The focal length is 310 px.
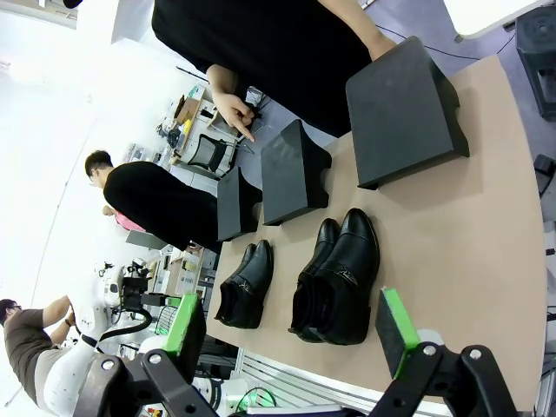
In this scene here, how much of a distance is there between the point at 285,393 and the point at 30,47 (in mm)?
5051

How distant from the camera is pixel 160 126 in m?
4.837

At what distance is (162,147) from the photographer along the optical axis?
502.2cm

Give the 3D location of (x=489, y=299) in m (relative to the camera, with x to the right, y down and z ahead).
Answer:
(0.293, 0.118, 0.360)

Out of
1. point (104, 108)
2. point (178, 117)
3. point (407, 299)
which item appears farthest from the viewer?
point (104, 108)

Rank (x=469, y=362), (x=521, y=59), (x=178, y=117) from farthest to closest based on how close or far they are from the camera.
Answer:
1. (x=178, y=117)
2. (x=521, y=59)
3. (x=469, y=362)

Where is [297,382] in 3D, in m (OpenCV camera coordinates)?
(0.056, 0.498, 0.846)

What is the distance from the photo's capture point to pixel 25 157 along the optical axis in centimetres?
354.2

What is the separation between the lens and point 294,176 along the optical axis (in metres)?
0.801

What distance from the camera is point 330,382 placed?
739mm

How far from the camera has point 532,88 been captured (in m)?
0.876

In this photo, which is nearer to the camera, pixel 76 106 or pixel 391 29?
pixel 391 29

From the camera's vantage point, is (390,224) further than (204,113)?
No

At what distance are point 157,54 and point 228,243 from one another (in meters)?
3.677

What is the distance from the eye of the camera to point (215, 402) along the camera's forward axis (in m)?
0.942

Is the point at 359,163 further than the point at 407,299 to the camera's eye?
Yes

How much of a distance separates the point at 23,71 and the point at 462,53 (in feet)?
17.701

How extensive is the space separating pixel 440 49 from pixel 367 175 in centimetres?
159.5

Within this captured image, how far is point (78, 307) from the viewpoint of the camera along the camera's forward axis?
2.478 ft

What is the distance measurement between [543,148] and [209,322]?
1.557 metres

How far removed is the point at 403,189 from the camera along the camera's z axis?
1.882ft

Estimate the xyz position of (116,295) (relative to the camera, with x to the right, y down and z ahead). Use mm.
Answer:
(-430, 215, 745)

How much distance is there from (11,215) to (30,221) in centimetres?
33.0
